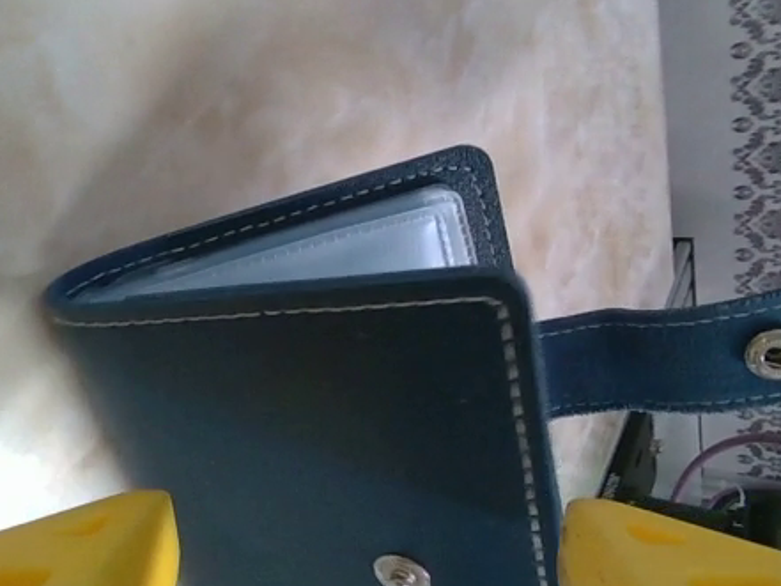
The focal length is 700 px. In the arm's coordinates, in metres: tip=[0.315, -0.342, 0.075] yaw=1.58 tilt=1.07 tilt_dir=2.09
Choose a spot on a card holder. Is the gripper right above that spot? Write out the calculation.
Card holder: at (323, 365)
Where the gripper would land: (153, 476)
Error right in the picture ≈ -0.002 m
Error up in the picture ≈ 0.022 m
Picture right, in the arm's axes = (cos(yaw), sin(yaw)) = (cos(1.58), sin(1.58)) = (-0.009, 1.000)
Picture up, in the arm's axes = (-sin(yaw), cos(yaw)) = (-1.000, -0.009)
Move = error right × picture right + error up × picture up = -0.002 × (-0.009, 1.000) + 0.022 × (-1.000, -0.009) = (-0.022, -0.002) m
Target = tip + move = (0.315, -0.342) + (-0.022, -0.002) = (0.293, -0.344) m
Length of the move = √((-0.022)² + (-0.002)²) = 0.022 m
Lined up (within 0.02 m)? 0.022 ≥ 0.02, so no
